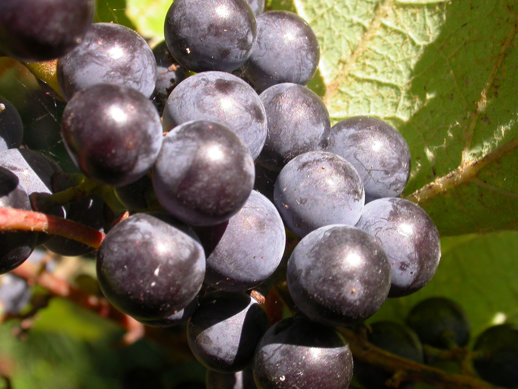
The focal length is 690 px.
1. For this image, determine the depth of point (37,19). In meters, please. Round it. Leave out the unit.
0.08
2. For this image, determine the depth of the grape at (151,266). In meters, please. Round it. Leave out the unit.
0.09
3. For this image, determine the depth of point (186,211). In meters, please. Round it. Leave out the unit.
0.09
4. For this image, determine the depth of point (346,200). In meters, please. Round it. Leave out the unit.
0.10
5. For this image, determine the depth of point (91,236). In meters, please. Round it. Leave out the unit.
0.09
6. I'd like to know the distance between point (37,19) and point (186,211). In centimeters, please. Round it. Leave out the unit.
3
